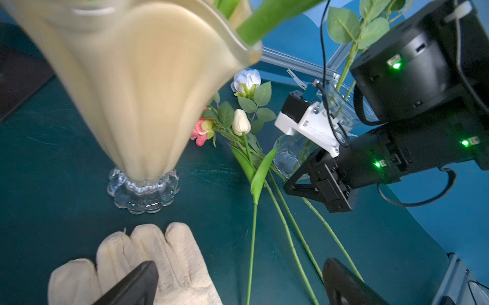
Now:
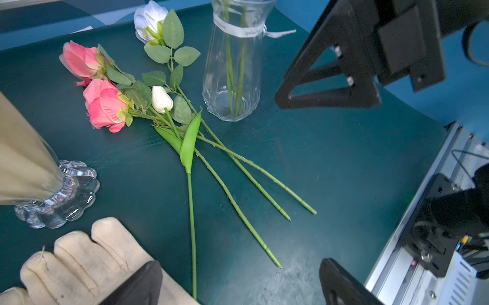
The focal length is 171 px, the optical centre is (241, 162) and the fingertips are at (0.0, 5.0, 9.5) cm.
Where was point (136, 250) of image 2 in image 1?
[202, 267]
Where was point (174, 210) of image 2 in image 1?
[234, 239]
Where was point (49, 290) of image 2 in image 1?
[116, 276]
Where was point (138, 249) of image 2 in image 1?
[204, 267]
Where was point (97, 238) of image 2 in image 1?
[171, 240]
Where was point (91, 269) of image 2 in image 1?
[160, 269]
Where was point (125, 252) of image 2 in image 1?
[191, 264]
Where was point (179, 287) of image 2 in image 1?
out of view
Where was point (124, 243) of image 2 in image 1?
[192, 255]
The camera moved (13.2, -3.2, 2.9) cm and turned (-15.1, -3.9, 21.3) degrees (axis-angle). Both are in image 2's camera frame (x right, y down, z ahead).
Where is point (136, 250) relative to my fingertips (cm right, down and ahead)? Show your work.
Same point in image 1: (202, 267)
Lens distortion: small
Corrected for the turn = (202, 267) rotated by (15.1, 3.9, -21.3) degrees = (246, 217)
Disparity in x = 246 - 136 = 110 px
Pixels from centre = 246 - 241 = 5 px
Depth = (focal length · move right - pixels from centre · move ahead) / disparity = (171 · 13.2 - 5 · 2.9) / 110 = (2257.2 - 14.5) / 110 = 2242.7 / 110 = 20.4 cm
Right of the camera ≈ -12.5 cm
Down from the camera ≈ 9.9 cm
From the fingertips = (right, down, depth) - fingertips = (-12.5, 9.9, 20.4) - (0.0, 5.0, 9.5) = (-12.5, 4.9, 10.9) cm
Between the fingers? no
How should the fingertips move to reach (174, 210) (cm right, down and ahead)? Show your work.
Same point in image 1: (234, 239)
Lens distortion: small
Corrected for the turn = (234, 239) rotated by (15.1, 3.9, -21.3) degrees = (264, 186)
Disparity in x = 264 - 174 = 90 px
Pixels from centre = 264 - 241 = 23 px
Depth = (focal length · move right - pixels from centre · move ahead) / disparity = (171 · 13.2 - 23 · 2.9) / 90 = (2257.2 - 66.7) / 90 = 2190.5 / 90 = 24.3 cm
Right of the camera ≈ -9.5 cm
Down from the camera ≈ 6.3 cm
From the fingertips = (right, down, depth) - fingertips = (-9.5, 6.3, 24.3) - (0.0, 5.0, 9.5) = (-9.5, 1.3, 14.8) cm
Between the fingers? no
